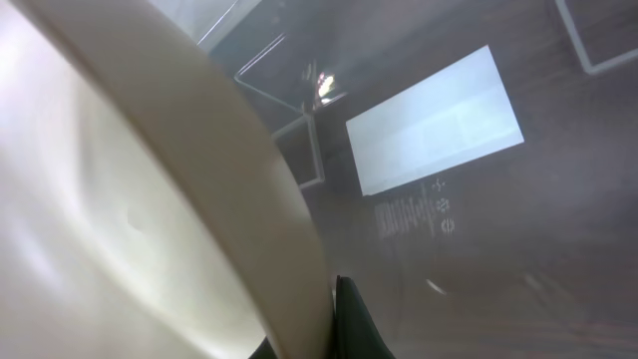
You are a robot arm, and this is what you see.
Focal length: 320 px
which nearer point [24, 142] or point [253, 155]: point [253, 155]
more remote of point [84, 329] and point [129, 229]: point [84, 329]
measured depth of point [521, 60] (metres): 0.205
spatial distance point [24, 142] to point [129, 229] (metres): 0.052
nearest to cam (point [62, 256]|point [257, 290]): point [257, 290]
